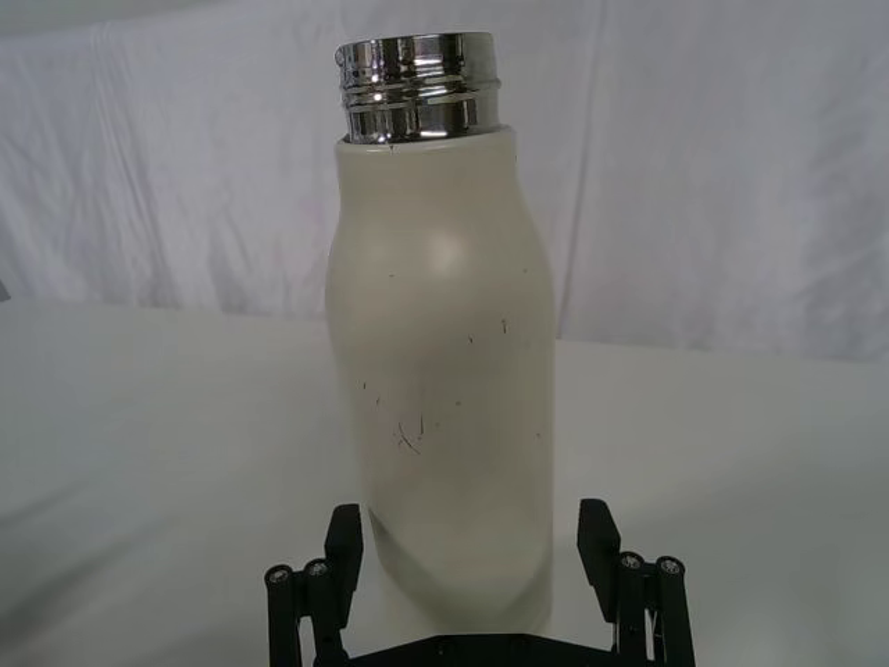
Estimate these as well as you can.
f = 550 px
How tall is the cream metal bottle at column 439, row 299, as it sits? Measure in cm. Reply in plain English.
It stands 22.7 centimeters high.

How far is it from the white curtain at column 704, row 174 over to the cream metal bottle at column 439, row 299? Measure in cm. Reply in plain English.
It's about 41.6 centimeters.

